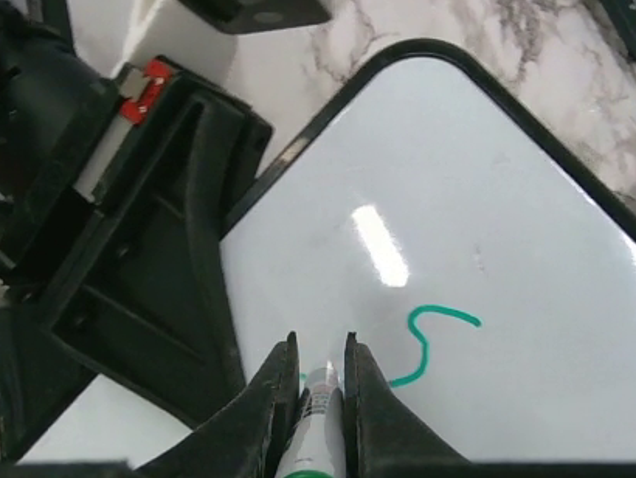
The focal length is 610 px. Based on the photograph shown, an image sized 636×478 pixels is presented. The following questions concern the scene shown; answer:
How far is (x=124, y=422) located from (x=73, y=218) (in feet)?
0.264

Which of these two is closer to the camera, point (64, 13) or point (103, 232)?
point (103, 232)

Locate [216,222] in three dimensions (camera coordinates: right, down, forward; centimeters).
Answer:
(-3.5, -0.5, 21.5)

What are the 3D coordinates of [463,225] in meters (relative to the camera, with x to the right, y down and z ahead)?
(0.047, -0.004, 0.195)

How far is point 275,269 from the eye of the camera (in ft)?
0.699

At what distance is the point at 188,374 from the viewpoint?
0.686 feet

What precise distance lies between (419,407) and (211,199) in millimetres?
99

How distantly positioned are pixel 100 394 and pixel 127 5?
0.348 meters

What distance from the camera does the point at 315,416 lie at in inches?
4.20

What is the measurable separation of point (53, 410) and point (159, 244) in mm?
87

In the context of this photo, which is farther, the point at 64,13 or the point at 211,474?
the point at 64,13

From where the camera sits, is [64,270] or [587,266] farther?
[64,270]

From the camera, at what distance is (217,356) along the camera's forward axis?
0.207 m

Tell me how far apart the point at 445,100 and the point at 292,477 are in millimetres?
147

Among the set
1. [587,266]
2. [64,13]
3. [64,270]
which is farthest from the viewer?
[64,13]

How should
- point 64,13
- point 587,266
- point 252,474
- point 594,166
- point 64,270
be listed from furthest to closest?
point 64,13 → point 594,166 → point 64,270 → point 587,266 → point 252,474

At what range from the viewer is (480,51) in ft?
1.265

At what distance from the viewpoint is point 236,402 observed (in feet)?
0.354

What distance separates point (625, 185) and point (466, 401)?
8.04 inches

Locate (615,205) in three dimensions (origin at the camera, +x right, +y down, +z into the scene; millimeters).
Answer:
(91, -10, 183)

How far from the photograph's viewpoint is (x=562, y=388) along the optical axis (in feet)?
0.611

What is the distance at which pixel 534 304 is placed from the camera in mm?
189

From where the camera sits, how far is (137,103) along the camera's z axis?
19.1 cm
